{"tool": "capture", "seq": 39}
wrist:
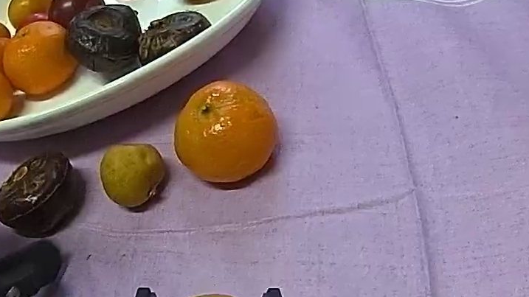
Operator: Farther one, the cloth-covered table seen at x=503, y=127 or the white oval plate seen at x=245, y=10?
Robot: The white oval plate is the more distant one.
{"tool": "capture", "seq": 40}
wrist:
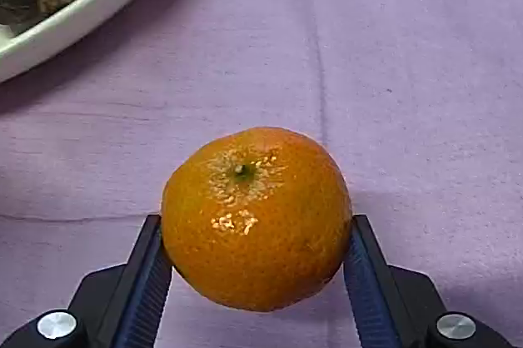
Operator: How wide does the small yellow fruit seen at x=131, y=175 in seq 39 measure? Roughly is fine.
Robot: That'd be about 3 cm.
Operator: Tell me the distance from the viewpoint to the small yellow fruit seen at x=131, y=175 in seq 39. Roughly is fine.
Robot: It's roughly 18 cm from the lens.
